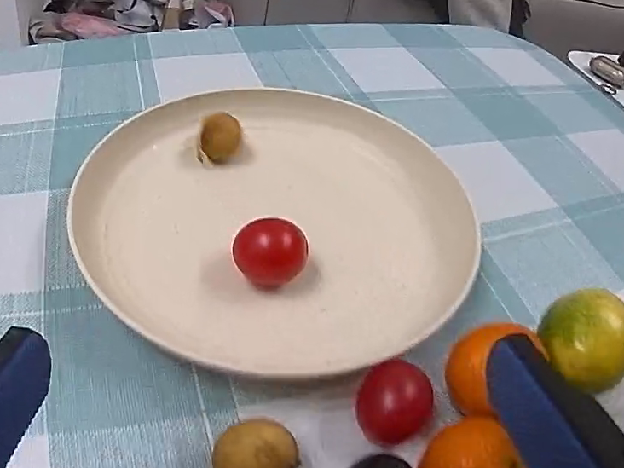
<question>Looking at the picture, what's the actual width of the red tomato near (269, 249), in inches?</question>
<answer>1.2 in</answer>
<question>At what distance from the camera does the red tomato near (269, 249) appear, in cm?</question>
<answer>21.4 cm</answer>
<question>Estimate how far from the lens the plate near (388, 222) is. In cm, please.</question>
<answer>27.1 cm</answer>
